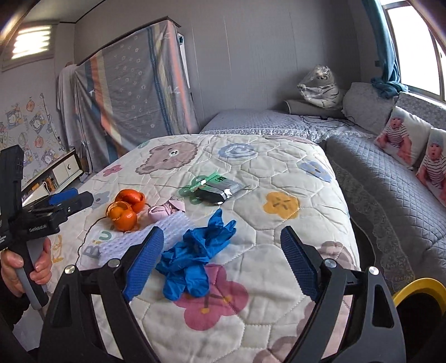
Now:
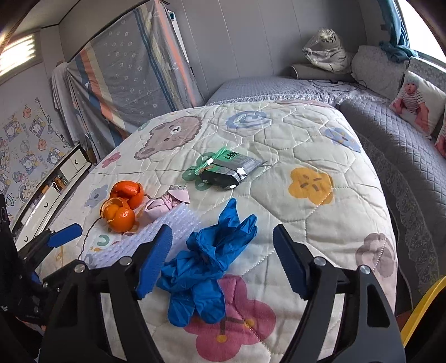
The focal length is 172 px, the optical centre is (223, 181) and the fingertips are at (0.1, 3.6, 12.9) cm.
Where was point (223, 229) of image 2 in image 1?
[211, 229]
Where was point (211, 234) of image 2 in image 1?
[202, 231]
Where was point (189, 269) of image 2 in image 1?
[184, 255]
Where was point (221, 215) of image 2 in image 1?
[210, 220]
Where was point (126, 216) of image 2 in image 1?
[130, 217]
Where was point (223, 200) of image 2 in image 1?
[211, 212]
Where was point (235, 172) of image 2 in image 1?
[223, 192]
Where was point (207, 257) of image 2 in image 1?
[198, 247]
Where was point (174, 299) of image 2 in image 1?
[169, 279]
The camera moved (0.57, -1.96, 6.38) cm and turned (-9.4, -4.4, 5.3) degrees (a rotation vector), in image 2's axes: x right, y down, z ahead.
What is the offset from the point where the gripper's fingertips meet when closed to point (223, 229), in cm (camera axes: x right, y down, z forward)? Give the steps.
Same point in image 1: (211, 229)
Lens distortion: small
With the camera's turn undone = (211, 229) rotated by (9.4, 4.4, -5.3) degrees = (227, 200)
Parallax in y = 200 - 229 = -29 px
Pixels from centre = 200 - 181 = 19 px
Depth = (focal length · move down - pixels from centre · move ahead) / parallax = (172 · (-1.96) - 19 · 6.38) / (-29) = (-337.12 - 121.22) / (-29) = -458.34 / (-29) = 15.8 cm
Right of the camera = (x - centre x) · depth / focal length = (223 - 223) · 15.8 / 172 = 0.0 cm
Down from the camera = (y - centre y) · depth / focal length = (229 - 181) · 15.8 / 172 = 4.4 cm
Offset = (right, down, depth) - fingertips = (0.0, 4.4, 15.8) - (0.1, 3.6, 12.9) = (-0.1, 0.8, 2.9) cm
Would the fingertips close on that exact spot? no
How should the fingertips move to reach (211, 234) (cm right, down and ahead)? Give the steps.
Same point in image 1: (202, 231)
Lens distortion: small
With the camera's turn undone = (202, 231) rotated by (9.4, 4.4, -5.3) degrees = (219, 202)
Parallax in y = 202 - 234 = -32 px
Pixels from centre = 202 - 181 = 21 px
Depth = (focal length · move down - pixels from centre · move ahead) / parallax = (172 · (-1.96) - 21 · 6.38) / (-32) = (-337.12 - 133.98) / (-32) = -471.1 / (-32) = 14.7 cm
Right of the camera = (x - centre x) · depth / focal length = (211 - 223) · 14.7 / 172 = -1.0 cm
Down from the camera = (y - centre y) · depth / focal length = (234 - 181) · 14.7 / 172 = 4.5 cm
Offset = (right, down, depth) - fingertips = (-1.0, 4.5, 14.7) - (0.1, 3.6, 12.9) = (-1.1, 0.9, 1.8) cm
Would the fingertips close on that exact spot? maybe
